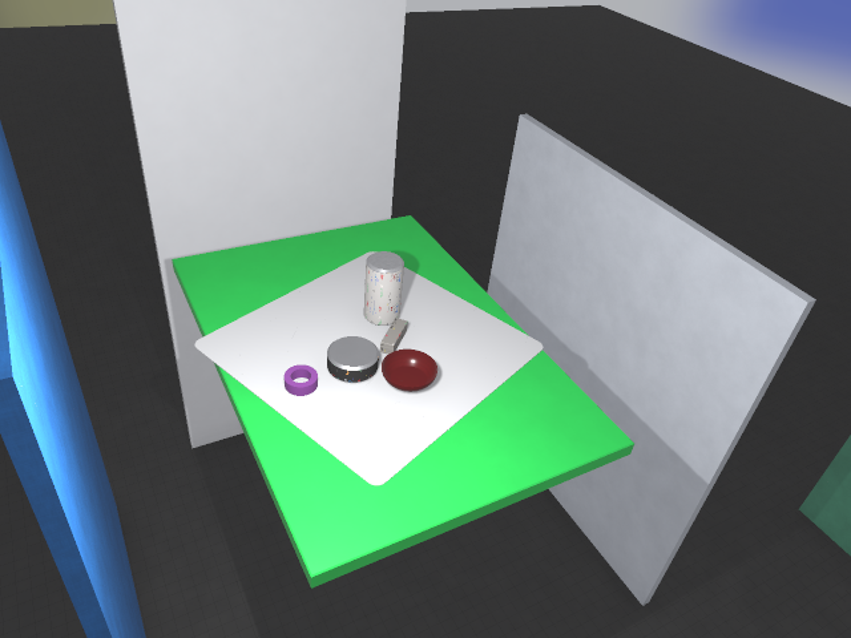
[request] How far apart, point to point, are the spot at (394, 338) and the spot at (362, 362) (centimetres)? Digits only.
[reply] 9.5
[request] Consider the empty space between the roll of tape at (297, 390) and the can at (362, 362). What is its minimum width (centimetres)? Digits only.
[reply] 2.4
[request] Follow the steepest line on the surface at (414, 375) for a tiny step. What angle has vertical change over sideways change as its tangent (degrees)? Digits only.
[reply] 1
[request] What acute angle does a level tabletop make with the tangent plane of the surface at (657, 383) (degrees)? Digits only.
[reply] 90
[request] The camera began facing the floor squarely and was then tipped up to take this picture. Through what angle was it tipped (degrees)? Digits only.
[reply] 52
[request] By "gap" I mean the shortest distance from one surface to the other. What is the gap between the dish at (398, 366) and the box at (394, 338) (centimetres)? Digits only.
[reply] 1.6
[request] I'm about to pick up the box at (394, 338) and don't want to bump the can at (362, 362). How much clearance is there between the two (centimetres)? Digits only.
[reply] 1.8
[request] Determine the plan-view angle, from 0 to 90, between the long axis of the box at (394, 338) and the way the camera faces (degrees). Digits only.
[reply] 14
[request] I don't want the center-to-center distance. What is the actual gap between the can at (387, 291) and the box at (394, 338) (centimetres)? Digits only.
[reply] 0.8
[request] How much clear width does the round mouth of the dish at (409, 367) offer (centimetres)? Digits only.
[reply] 9.0
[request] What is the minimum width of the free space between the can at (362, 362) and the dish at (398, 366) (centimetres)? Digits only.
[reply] 0.7
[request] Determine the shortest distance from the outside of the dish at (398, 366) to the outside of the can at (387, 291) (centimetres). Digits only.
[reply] 9.4
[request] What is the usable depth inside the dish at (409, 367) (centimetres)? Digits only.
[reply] 2.4
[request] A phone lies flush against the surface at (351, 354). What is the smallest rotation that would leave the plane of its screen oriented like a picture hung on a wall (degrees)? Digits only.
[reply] 90
